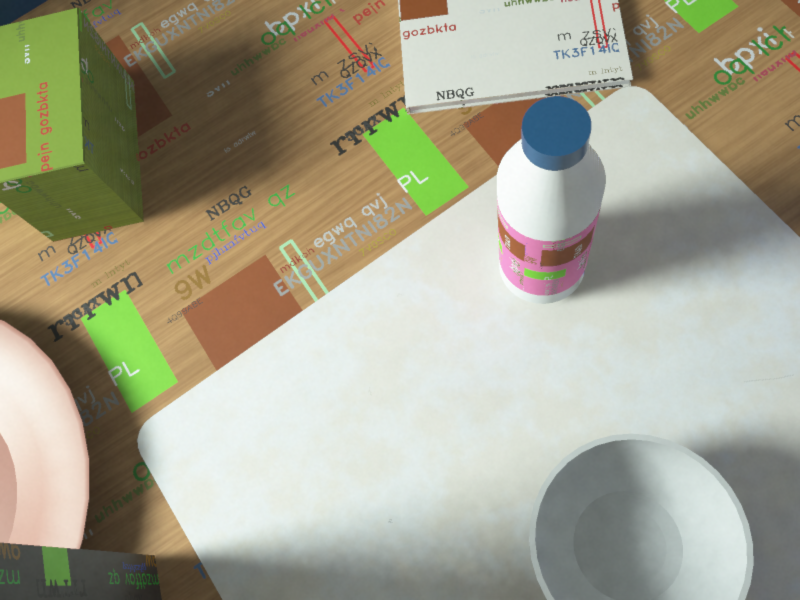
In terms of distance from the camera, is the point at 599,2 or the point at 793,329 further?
the point at 599,2

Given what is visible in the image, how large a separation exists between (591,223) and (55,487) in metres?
0.34

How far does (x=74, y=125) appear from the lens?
476mm

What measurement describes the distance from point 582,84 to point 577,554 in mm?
296

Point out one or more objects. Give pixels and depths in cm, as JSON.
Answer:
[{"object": "bottle", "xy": [549, 202], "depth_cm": 37.2}, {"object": "box", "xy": [67, 128], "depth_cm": 47.6}]

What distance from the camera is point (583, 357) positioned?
473mm

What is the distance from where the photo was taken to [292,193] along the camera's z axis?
53.6 centimetres

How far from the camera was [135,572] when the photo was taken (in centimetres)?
43.4

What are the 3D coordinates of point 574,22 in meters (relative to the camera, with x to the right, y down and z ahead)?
(0.119, -0.189, 0.542)

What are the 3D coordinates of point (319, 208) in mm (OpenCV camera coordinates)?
(-53, -61, 529)

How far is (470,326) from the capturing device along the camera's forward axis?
1.600ft

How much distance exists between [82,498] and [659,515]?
326 millimetres

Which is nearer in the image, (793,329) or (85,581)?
(85,581)

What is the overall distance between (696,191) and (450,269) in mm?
161

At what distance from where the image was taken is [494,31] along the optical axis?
0.55 metres

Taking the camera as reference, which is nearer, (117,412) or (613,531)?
(613,531)

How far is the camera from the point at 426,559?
0.45 meters

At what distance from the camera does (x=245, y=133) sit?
0.56 meters
